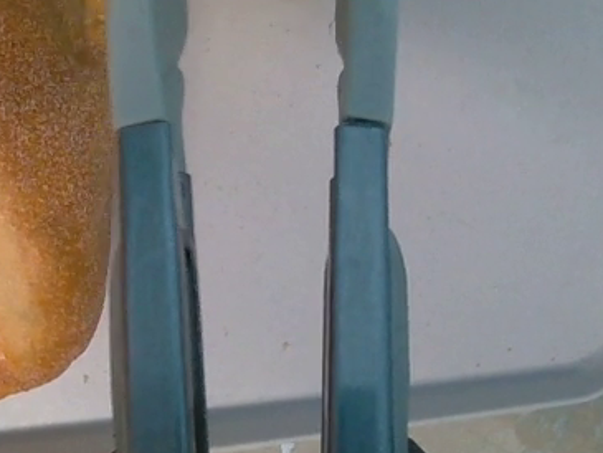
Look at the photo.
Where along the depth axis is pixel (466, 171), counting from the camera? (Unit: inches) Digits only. 9
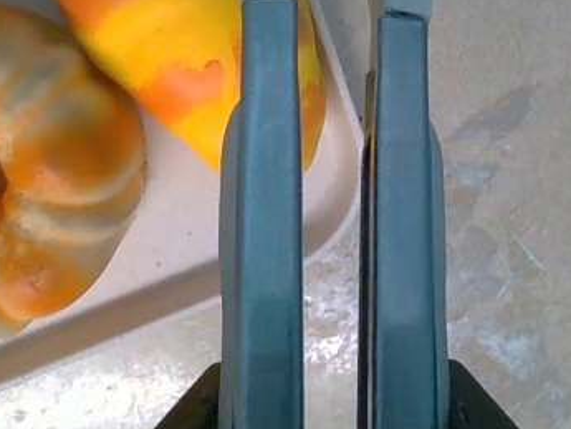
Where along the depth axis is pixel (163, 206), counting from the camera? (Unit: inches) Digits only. 8
